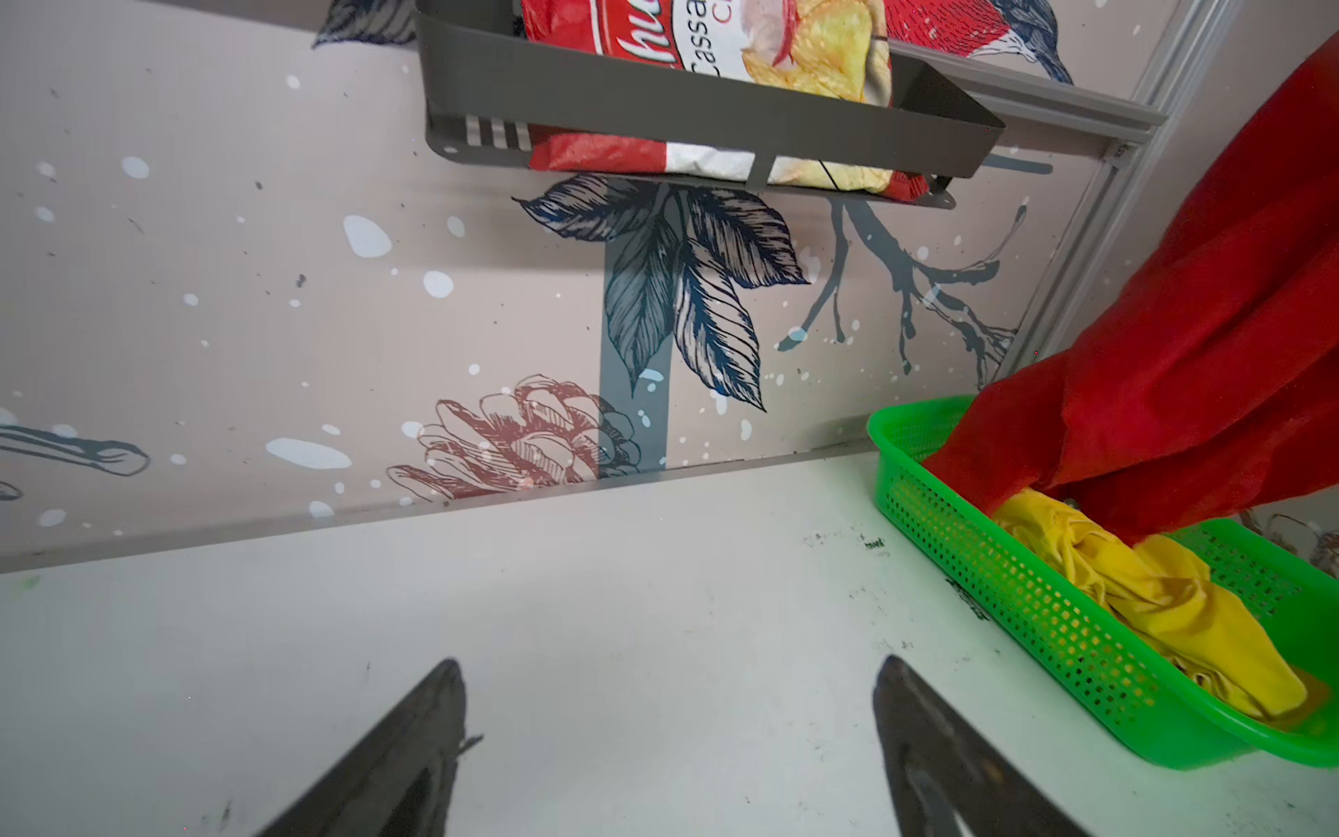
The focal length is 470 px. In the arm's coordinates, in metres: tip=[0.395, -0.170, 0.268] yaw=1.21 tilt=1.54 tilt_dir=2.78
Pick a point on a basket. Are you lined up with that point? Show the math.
Basket: pixel (1015, 579)
Going straight down, the gripper lands: below the image
Error right in the image ≈ 0.329 m
Error up in the image ≈ 0.230 m
Image right, in the arm's axes = (cos(yaw), sin(yaw)) = (cos(1.21), sin(1.21)) = (0.353, 0.936)
Image up, in the arm's axes = (-sin(yaw), cos(yaw)) = (-0.936, 0.353)
Move = error right * image right + error up * image up = 0.329 * (0.353, 0.936) + 0.230 * (-0.936, 0.353) = (-0.099, 0.389) m
Goal = tip + move = (0.395, -0.170) + (-0.099, 0.389) = (0.296, 0.219) m
Length of the move = sqrt((-0.099)^2 + 0.389^2) = 0.401 m
Lined up (within 0.02 m)? 0.401 >= 0.02, so no
